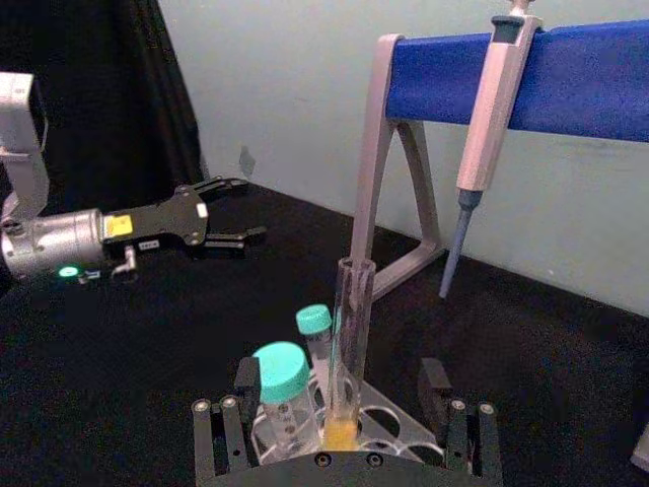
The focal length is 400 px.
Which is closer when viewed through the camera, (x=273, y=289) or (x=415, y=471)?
(x=415, y=471)

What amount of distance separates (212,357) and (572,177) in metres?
0.402

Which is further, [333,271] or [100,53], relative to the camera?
[100,53]

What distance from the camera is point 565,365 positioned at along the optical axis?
0.350m

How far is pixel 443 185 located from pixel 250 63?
1.378 ft

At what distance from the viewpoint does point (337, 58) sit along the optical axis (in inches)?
21.89

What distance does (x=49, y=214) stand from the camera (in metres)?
0.856

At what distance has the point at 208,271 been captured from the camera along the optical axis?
553 millimetres

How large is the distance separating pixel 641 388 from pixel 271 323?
337 mm

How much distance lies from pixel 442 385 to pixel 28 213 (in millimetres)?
343

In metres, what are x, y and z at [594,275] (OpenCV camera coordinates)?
(0.289, 0.033, 0.419)

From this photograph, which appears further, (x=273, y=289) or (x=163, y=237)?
(x=273, y=289)

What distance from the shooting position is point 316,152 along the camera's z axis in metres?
0.678

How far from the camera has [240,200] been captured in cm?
78.9

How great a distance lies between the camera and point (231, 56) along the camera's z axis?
740mm

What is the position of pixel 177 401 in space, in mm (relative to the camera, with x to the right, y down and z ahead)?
(-128, 140, 353)

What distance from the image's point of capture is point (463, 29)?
0.414 m

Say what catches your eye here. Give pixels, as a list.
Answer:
- test tube [350,335]
